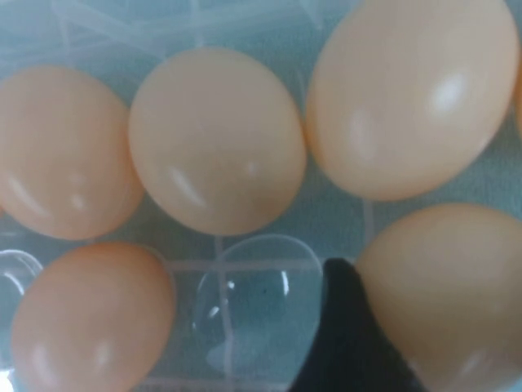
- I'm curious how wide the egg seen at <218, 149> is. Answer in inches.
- I'd say 1.6 in.
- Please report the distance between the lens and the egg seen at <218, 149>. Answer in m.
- Around 0.109 m.
